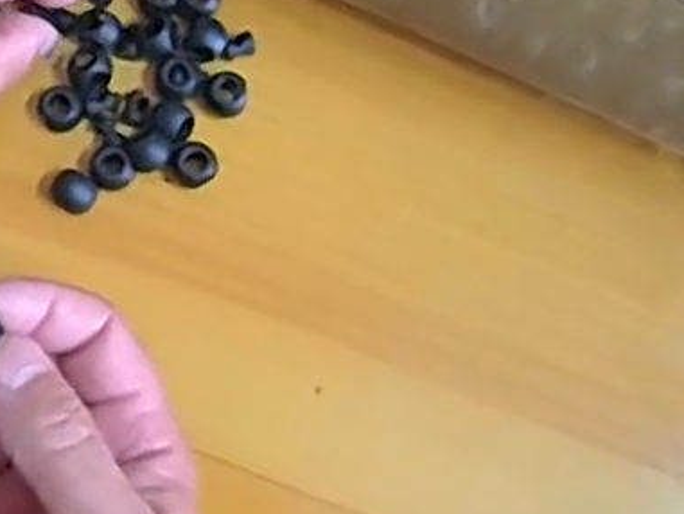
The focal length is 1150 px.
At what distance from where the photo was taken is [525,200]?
41.1 cm

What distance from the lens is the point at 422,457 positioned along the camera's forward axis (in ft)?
1.297

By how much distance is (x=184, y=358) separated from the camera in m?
0.384

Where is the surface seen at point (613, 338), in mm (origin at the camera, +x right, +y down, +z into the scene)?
(90, 27, 406)

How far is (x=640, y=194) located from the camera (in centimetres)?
42.0

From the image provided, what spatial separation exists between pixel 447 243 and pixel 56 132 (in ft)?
0.459

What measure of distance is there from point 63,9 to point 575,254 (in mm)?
195

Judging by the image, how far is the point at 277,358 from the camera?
38.9 centimetres

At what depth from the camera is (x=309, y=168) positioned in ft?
1.305

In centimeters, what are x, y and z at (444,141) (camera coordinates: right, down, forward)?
(3.5, -4.1, 40.9)

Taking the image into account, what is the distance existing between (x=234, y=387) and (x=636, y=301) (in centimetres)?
14.1

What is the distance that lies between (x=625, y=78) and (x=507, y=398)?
0.112 m

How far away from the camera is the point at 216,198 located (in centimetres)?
39.0

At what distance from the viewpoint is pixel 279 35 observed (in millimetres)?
403

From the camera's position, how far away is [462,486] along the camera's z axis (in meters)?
0.396

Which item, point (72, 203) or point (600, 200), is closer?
point (72, 203)

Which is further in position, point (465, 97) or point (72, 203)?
point (465, 97)

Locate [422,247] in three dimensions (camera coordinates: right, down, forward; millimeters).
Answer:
(27, -4, 401)

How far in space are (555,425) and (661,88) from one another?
11.5 centimetres

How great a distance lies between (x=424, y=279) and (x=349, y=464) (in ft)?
0.220
